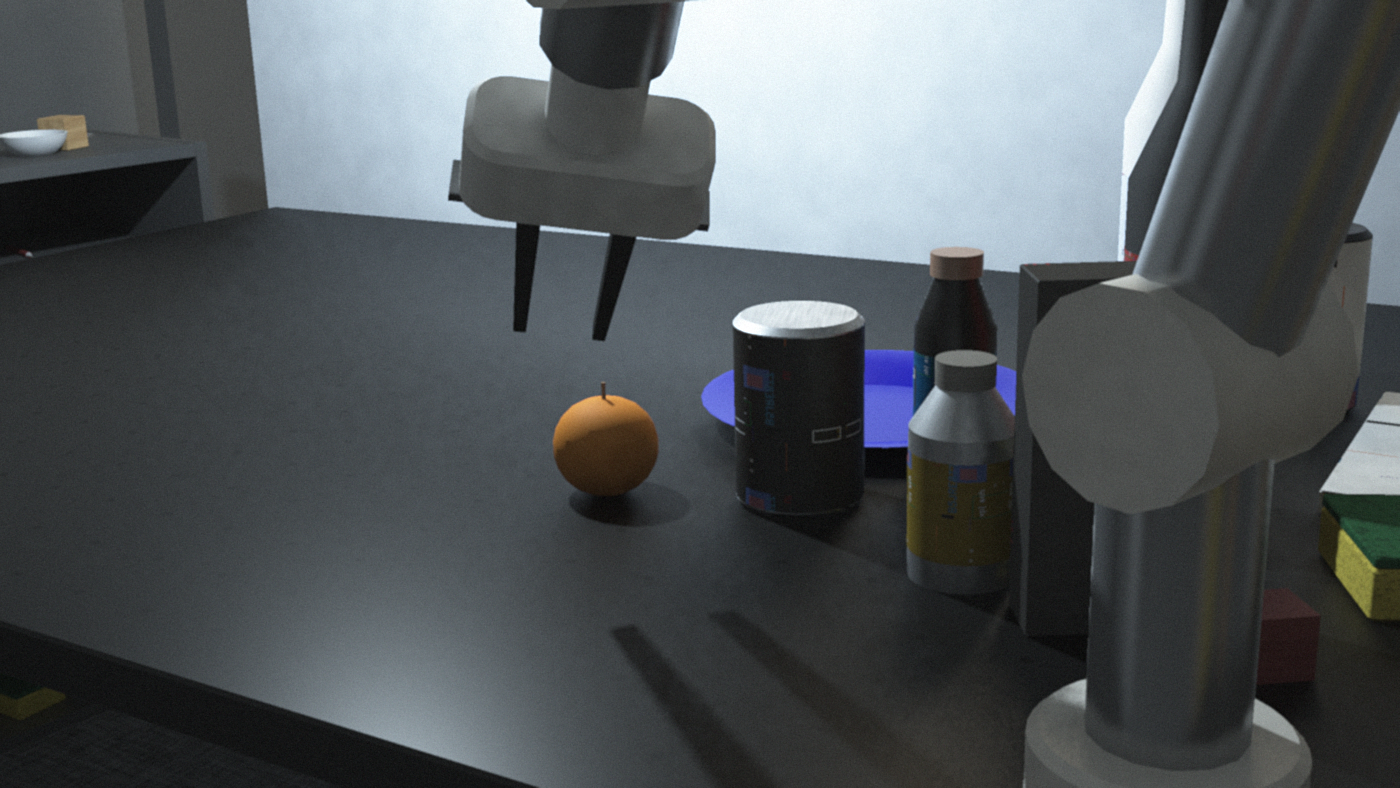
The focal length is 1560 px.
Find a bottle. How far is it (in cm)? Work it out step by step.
Pixel: (961, 479)
Opposite edges: (955, 593), (963, 350)
Size in pixels = sqrt((963 - 955)^2 + (593 - 350)^2) = 243 px
Physical size ≈ 12.0 cm
Distance from the camera = focal length * physical size / size in pixels = 1560 * 12.0 / 243 = 77.0 cm
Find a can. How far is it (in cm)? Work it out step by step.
Pixel: (799, 408)
Opposite edges: (799, 301), (799, 518)
Size in pixels = 518 - 301 = 217 px
Physical size ≈ 12.3 cm
Distance from the camera = focal length * physical size / size in pixels = 1560 * 12.3 / 217 = 88.4 cm
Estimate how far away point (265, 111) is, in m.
1.939
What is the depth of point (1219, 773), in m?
0.533
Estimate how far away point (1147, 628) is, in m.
0.525
